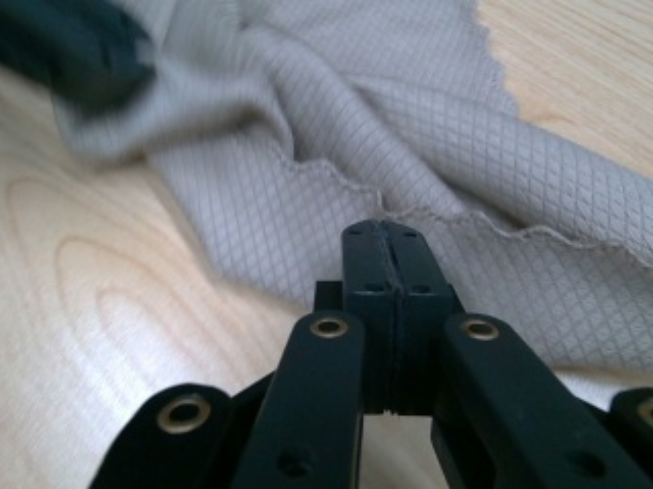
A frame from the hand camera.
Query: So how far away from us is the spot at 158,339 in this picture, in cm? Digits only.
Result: 11.3
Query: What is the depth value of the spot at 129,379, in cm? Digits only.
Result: 11.0
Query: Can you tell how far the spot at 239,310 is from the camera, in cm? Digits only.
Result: 11.4
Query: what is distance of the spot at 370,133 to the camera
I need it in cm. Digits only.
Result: 10.6
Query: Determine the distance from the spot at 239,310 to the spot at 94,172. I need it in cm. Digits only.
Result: 6.6
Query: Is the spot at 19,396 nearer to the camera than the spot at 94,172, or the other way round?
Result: spot at 19,396
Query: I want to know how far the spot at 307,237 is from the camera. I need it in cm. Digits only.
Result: 10.2
